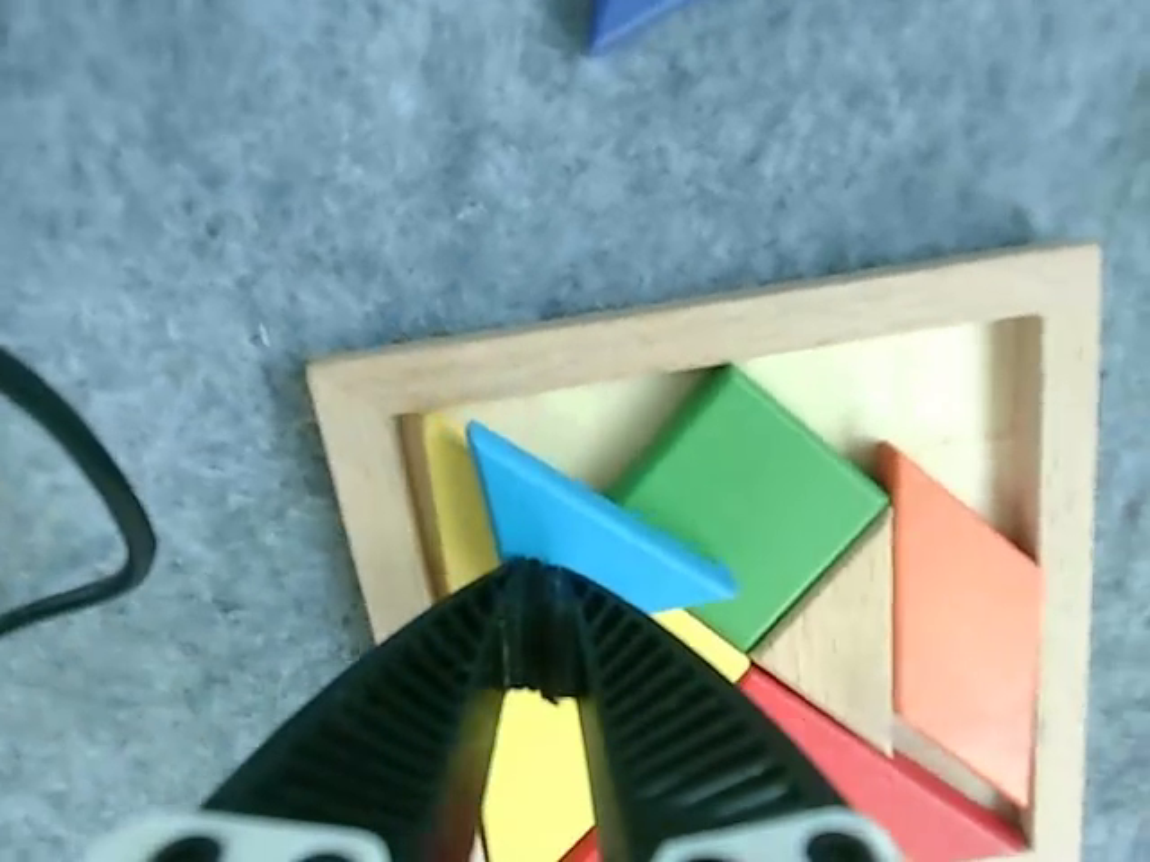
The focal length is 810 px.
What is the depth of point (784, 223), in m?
0.124
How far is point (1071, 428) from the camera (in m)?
0.128
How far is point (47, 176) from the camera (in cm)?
11.6
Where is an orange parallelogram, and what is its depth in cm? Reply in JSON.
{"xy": [962, 609], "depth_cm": 13.5}
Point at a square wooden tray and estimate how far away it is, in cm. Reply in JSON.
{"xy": [721, 334], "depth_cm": 12.0}
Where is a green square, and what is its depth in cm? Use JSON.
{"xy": [755, 492], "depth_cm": 12.6}
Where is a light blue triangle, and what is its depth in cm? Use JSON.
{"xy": [577, 512], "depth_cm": 11.7}
